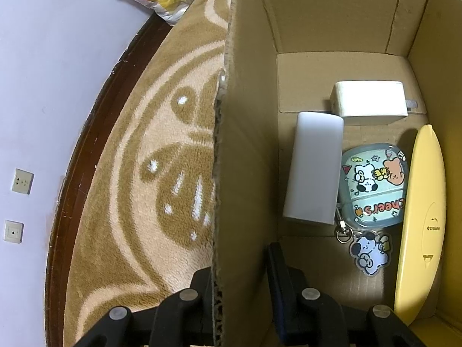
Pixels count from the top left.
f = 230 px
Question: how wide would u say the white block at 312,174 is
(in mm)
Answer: Roughly 28 millimetres.

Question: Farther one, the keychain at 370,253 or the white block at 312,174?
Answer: Probably the keychain.

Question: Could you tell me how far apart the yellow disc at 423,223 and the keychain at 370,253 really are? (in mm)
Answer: ~45 millimetres

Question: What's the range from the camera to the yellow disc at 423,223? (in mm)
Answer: Approximately 114 millimetres.

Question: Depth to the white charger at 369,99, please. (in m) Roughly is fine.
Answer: 0.12 metres, roughly.

